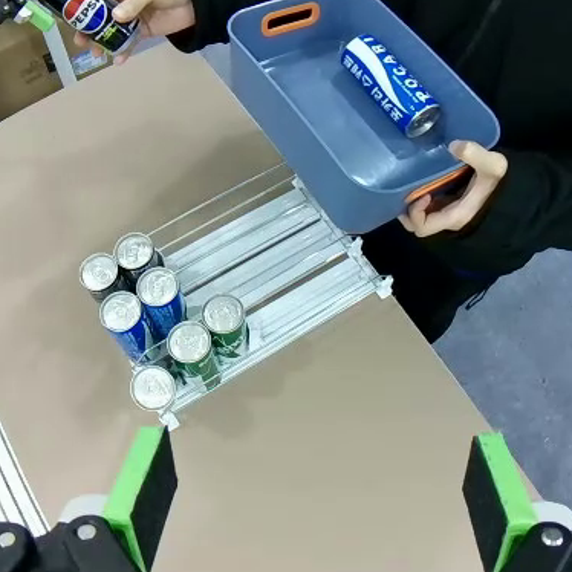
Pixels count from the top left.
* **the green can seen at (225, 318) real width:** 4.5 cm.
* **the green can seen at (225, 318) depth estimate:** 63.8 cm.
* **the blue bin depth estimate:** 63.8 cm.
